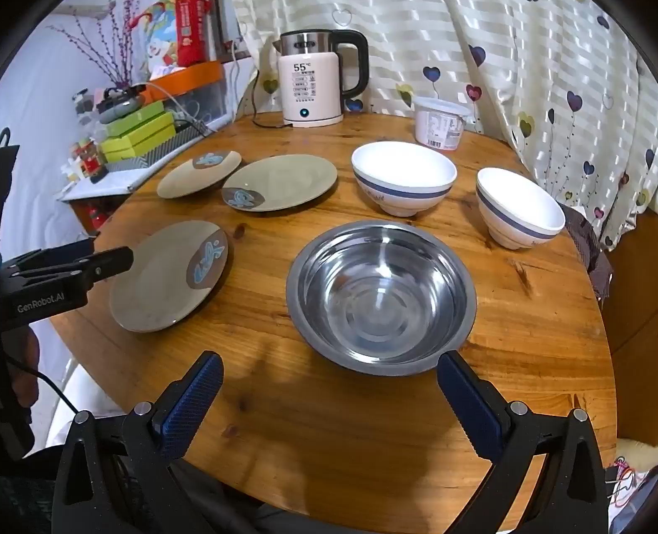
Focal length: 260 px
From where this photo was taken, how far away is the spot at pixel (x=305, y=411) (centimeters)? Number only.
14.7
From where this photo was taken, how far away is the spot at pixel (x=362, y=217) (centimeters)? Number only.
27.7
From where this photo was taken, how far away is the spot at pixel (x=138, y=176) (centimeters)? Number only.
45.8
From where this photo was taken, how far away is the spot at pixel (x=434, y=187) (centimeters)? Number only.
21.0
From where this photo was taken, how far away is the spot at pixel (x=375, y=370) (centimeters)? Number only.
12.6
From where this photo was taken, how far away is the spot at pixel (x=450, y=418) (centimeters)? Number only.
13.5
